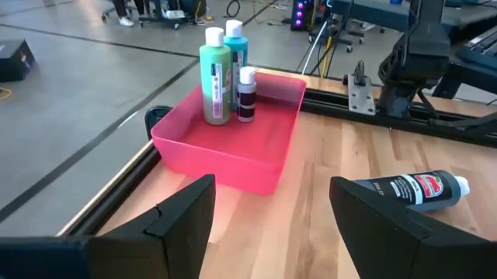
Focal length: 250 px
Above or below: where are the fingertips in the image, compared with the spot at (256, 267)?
Above
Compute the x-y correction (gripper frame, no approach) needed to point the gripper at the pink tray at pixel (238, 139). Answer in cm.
Left by 3.2 cm, down by 9.0 cm
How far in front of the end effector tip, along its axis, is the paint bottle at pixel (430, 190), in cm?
17.2 cm
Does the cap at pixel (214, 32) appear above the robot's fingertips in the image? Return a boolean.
True
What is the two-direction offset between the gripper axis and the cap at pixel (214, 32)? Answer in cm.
Left by 6.5 cm, up by 8.2 cm
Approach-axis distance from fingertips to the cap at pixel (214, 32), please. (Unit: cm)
31.4 cm
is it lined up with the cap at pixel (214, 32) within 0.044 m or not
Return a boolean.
False
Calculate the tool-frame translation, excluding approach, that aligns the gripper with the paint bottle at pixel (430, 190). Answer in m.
Right by 0.210 m, down by 0.105 m
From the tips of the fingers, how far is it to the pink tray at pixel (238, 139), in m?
0.329 m
